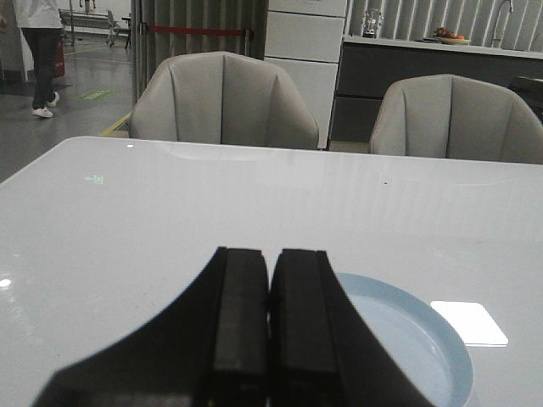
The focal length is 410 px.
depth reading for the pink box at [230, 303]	Can't see any pink box
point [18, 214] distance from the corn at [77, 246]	Corn not visible
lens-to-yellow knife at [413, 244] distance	Not visible
